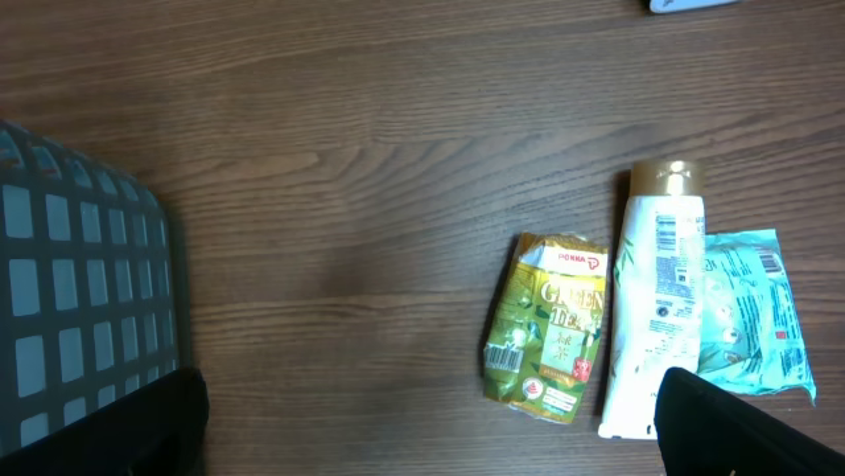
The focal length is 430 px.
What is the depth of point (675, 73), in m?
0.352
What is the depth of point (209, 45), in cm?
37.6
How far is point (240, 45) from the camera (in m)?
0.375
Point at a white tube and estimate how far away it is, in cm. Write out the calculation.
Pixel: (658, 271)
Endpoints: (644, 438), (671, 162)
Size in the image = √((671 − 644)² + (438 − 162)²) = 277 px
Actual size ≈ 20.5 cm
Depth = focal length × actual size ÷ size in the image = 430 × 20.5 ÷ 277 = 31.8 cm
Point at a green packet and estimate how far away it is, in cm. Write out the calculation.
Pixel: (541, 348)
Endpoints: (522, 410), (575, 237)
Size in the image = √((575 − 522)² + (410 − 237)²) = 181 px
Actual size ≈ 12.8 cm
Depth = focal length × actual size ÷ size in the image = 430 × 12.8 ÷ 181 = 30.4 cm
